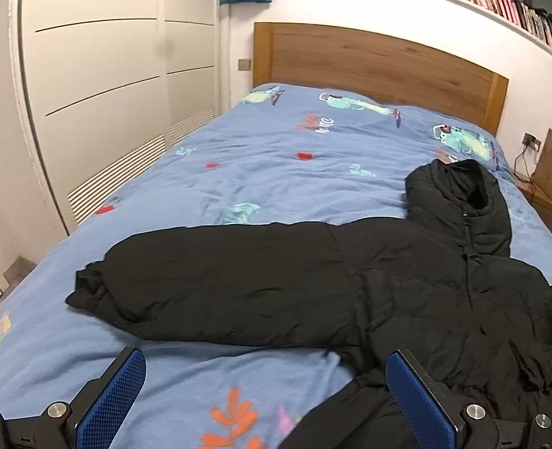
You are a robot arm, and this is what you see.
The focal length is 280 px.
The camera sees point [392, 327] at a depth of 28.9 cm.
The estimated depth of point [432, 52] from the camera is 124.4 cm.
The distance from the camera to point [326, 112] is 112.1 cm.
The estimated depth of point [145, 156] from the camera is 119.4 cm.
